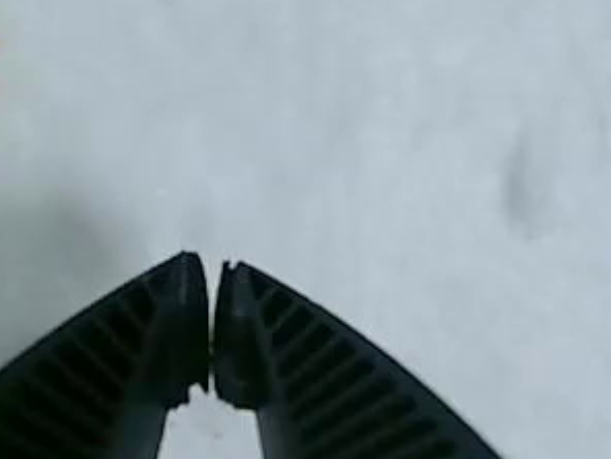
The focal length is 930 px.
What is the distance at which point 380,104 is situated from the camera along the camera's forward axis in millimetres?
186

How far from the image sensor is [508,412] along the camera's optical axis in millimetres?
192

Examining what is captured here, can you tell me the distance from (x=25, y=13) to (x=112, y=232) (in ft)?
0.136

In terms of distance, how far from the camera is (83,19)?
0.165 meters

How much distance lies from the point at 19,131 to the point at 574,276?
0.387ft

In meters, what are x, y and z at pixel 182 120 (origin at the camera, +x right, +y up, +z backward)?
(-0.023, 0.020, -0.171)

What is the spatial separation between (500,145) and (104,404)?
0.115 meters

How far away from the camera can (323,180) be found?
0.181 meters

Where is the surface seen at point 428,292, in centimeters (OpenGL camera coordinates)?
(2.4, -1.2, -18.7)

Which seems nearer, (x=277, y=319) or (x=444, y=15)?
(x=277, y=319)

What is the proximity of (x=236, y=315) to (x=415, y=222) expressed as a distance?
7.2 cm

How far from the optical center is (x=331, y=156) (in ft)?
0.596

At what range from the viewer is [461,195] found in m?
0.192

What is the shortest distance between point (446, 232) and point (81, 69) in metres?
0.079

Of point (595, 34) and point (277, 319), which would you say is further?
point (595, 34)

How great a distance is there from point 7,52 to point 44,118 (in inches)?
0.51

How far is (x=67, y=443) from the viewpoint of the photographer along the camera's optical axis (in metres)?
0.101

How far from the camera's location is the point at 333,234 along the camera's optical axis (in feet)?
0.591

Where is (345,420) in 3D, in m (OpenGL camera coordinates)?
(0.004, -0.021, -0.103)

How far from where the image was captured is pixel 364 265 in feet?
0.596
